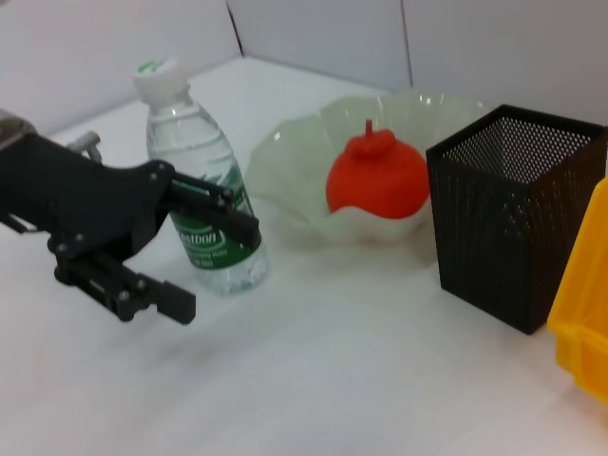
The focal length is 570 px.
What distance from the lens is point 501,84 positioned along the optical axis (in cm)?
56.5

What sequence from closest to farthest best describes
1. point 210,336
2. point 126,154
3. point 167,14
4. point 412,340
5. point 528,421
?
point 528,421
point 412,340
point 210,336
point 126,154
point 167,14

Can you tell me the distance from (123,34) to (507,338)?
28.68 inches

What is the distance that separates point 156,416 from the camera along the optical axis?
366 millimetres

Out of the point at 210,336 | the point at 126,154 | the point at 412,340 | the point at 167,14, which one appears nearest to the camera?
the point at 412,340

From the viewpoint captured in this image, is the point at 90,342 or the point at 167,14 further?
the point at 167,14

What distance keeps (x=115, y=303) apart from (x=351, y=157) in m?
0.23

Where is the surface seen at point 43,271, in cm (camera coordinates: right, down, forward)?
(-24.9, 3.9, 54.0)

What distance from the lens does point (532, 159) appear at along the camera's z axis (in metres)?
0.37

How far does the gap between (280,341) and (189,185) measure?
0.12 metres

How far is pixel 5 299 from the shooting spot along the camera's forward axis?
1.687 ft

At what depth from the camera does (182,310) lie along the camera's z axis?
323mm

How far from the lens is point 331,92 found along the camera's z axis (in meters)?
0.75

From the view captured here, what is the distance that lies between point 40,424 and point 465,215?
306mm

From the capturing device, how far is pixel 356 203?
45.3cm

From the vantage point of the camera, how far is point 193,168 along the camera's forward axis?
0.39 meters

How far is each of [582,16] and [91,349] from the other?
1.516ft

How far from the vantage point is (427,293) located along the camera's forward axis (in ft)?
1.33

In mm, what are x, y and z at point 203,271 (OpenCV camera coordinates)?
(-81, 32, 439)

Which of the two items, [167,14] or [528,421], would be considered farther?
[167,14]

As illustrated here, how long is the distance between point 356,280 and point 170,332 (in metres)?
0.14

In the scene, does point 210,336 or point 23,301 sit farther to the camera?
point 23,301

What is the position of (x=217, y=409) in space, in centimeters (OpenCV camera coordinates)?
(-5.8, 11.2, 36.0)
